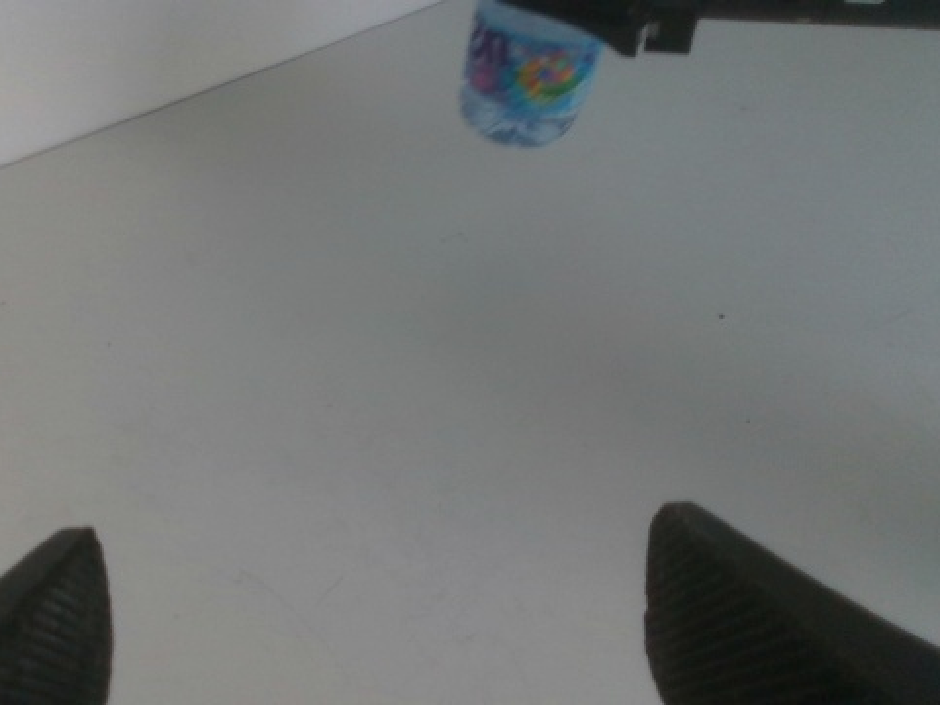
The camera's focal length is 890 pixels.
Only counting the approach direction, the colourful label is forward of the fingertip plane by 32.8 cm.
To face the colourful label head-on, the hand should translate 7.4 cm right and 4.7 cm up.
